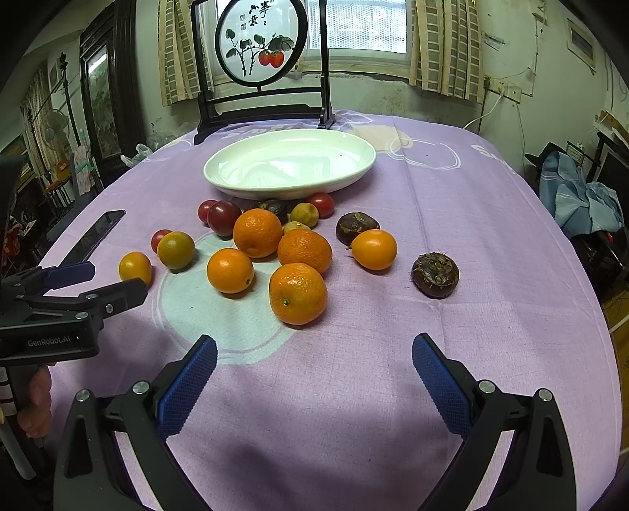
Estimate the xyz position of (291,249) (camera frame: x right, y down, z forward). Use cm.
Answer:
(-1.9, -1.4, 18.3)

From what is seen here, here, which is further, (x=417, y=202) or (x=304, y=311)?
(x=417, y=202)

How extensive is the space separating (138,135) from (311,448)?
1868mm

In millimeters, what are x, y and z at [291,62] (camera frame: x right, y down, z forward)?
(-53, -448, 384)

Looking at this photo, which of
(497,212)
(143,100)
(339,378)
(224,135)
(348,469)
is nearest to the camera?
(348,469)

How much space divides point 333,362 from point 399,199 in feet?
0.72

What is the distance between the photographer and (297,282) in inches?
6.19

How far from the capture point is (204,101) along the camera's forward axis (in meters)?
0.50

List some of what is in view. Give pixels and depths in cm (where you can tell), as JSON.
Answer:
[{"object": "empty white oval plate", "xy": [289, 165], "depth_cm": 35.3}, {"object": "round painted screen", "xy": [262, 43]}]

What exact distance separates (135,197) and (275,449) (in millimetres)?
454

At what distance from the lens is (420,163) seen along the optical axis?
354 millimetres

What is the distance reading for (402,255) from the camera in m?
0.22

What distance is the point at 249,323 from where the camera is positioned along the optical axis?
17.8 centimetres

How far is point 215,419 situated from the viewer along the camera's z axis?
4.92 inches

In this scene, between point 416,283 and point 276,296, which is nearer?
point 276,296

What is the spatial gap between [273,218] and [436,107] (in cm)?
113.7

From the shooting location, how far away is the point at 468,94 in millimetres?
644

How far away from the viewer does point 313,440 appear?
0.12 metres
